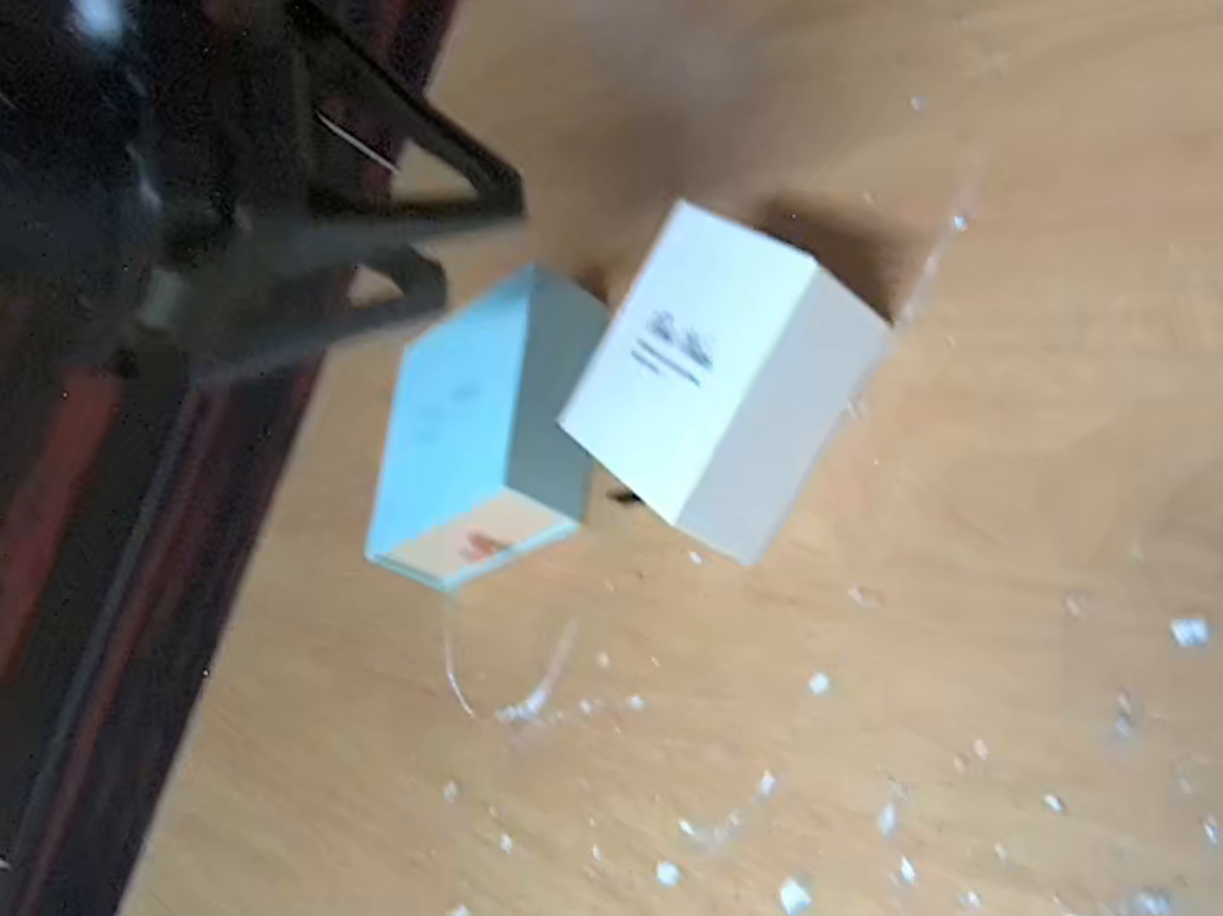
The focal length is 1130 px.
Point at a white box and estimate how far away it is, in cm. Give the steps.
Position in the image: (733, 358)
Edges: (646, 504), (796, 250)
Size in pixels = √((796 - 646)² + (504 - 250)²) = 295 px
Physical size ≈ 7.8 cm
Distance = focal length × physical size / size in pixels = 1130 × 7.8 / 295 = 29.9 cm
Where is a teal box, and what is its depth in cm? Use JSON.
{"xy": [489, 475], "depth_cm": 39.9}
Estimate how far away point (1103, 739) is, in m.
0.242
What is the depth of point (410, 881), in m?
0.413
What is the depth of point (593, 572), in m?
0.393
